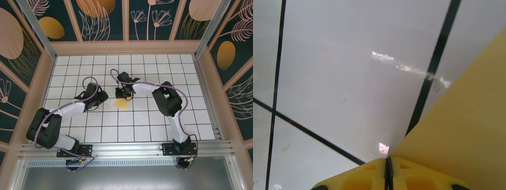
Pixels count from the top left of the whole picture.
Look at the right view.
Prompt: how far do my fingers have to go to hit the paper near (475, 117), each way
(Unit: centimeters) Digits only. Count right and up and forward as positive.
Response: [3.5, 3.4, -0.6]

